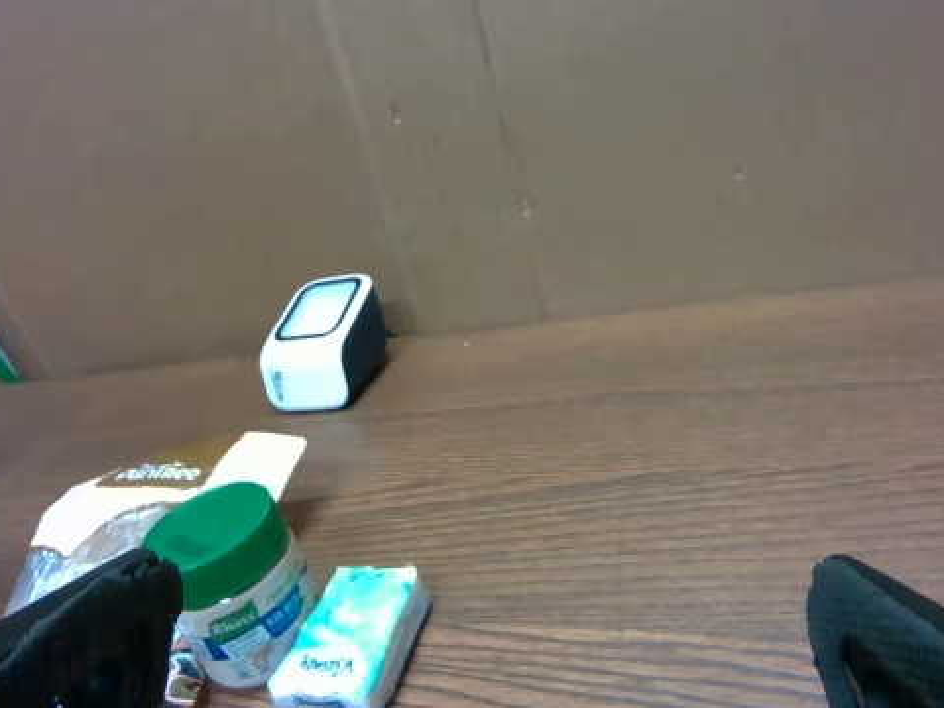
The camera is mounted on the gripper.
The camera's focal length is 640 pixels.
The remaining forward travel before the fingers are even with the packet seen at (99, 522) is 216 mm.
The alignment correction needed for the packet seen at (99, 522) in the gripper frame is 235 mm left and 169 mm down.
